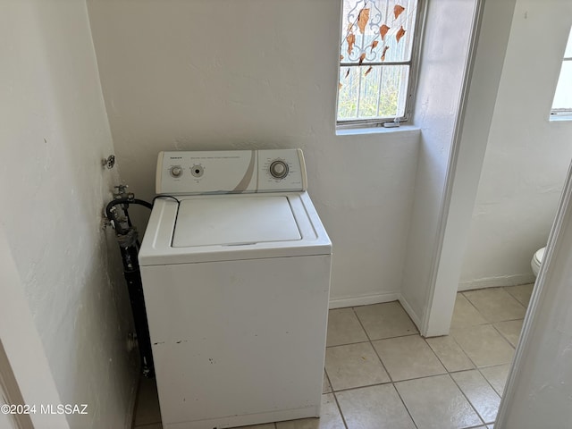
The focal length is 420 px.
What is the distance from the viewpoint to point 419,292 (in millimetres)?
2061

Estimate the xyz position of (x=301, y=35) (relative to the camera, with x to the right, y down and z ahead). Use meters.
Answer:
(0.06, -0.70, 1.63)

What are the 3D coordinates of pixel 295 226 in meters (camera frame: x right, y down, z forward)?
(0.03, 0.04, 1.38)

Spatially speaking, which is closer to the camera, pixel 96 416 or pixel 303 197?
pixel 96 416

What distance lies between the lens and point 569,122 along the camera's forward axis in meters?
2.04

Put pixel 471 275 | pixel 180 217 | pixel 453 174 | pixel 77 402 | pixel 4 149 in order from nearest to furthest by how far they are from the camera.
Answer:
1. pixel 4 149
2. pixel 77 402
3. pixel 180 217
4. pixel 453 174
5. pixel 471 275

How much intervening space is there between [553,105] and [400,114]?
2.60 ft

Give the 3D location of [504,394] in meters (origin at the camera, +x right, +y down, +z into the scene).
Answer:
(0.72, 0.59, 1.37)

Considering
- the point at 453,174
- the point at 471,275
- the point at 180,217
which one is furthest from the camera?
the point at 471,275

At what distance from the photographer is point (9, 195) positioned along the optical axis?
2.60 ft

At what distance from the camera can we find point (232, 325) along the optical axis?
1335mm

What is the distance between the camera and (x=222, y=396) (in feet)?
4.86

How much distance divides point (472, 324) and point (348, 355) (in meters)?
0.70

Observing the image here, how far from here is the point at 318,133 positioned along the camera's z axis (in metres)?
1.80

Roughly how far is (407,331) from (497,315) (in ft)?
1.71

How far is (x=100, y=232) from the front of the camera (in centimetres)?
142

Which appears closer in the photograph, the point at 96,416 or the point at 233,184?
the point at 96,416

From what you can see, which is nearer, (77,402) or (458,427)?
(77,402)

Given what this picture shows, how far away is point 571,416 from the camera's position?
1105 mm

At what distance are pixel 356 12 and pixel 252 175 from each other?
80 cm

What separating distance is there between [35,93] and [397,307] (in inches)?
75.1

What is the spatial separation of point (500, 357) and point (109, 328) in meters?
1.68

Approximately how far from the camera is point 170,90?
5.27 feet
